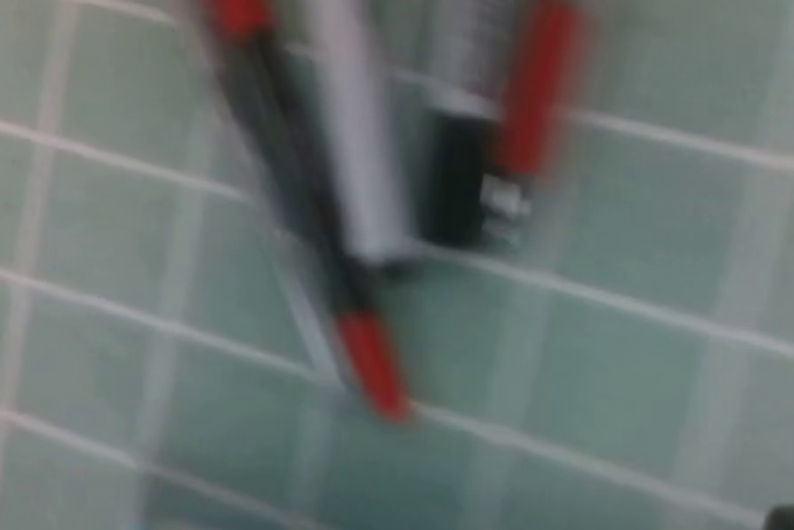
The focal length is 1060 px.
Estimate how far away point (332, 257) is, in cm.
26.8
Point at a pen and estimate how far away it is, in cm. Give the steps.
Location: (352, 75)
Edge pixels: (323, 111), (387, 99)
Size in the image = √((387 − 323)² + (111 − 99)²) = 65 px
Real size ≈ 1.6 cm
Distance from the camera = focal length × real size / size in the image = 1060 × 1.6 / 65 = 26.1 cm
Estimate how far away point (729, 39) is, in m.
0.25
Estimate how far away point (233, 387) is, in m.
0.29
